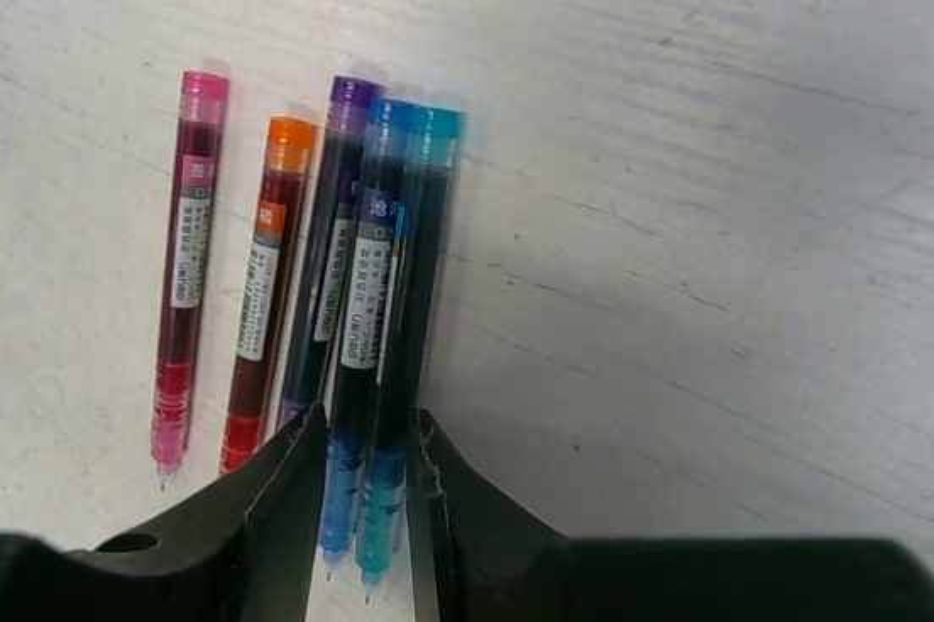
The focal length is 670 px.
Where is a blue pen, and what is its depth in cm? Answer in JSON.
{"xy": [390, 117], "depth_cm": 13.2}
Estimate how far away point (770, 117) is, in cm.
10.7
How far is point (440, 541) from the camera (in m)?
0.08
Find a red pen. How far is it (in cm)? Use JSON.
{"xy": [202, 105], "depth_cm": 15.6}
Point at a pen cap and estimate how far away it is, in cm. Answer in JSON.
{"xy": [352, 93], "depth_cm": 13.5}
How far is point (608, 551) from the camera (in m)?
0.04
